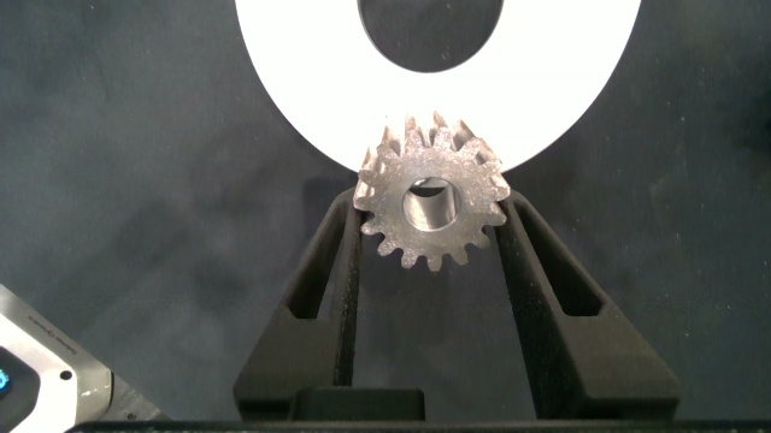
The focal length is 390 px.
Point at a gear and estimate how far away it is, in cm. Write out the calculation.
Pixel: (416, 179)
Edges: (370, 148), (489, 242)
Size in the image = √((489 - 370)² + (242 - 148)²) = 152 px
Actual size ≈ 4.1 cm
Depth = focal length × actual size / size in the image = 390 × 4.1 / 152 = 10.5 cm
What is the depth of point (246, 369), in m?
0.067
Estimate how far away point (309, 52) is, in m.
0.143
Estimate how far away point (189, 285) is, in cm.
20.0
